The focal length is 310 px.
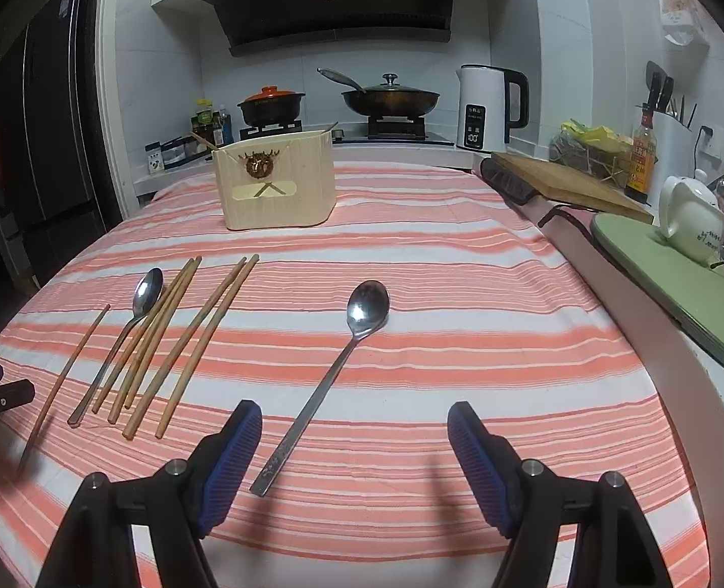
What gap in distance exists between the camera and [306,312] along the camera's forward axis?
26.1cm

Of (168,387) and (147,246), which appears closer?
(168,387)

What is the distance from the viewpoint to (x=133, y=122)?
70.7cm

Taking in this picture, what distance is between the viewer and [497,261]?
32.2cm

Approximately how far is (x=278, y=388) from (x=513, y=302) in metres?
0.21

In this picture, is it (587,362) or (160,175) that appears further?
(160,175)

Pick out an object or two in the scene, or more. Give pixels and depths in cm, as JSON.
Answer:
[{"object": "stove pots", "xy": [271, 104], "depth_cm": 87.2}, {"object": "white kettle", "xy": [490, 107], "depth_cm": 62.7}, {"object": "pale holder box", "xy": [276, 180], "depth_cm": 38.8}]

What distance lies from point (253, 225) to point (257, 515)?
1.270 ft

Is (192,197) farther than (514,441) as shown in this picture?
Yes

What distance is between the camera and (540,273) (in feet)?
0.96

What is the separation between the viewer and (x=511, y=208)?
1.521ft

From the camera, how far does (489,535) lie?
0.10 m

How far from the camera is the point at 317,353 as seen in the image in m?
0.22

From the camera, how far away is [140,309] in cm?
26.3

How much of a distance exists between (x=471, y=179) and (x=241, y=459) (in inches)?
26.71

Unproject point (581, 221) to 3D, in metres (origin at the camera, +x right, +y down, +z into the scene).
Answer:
(0.244, -0.086, 0.277)

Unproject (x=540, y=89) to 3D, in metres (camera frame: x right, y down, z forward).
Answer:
(0.520, -0.609, 0.647)

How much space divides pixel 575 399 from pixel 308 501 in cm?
18.0
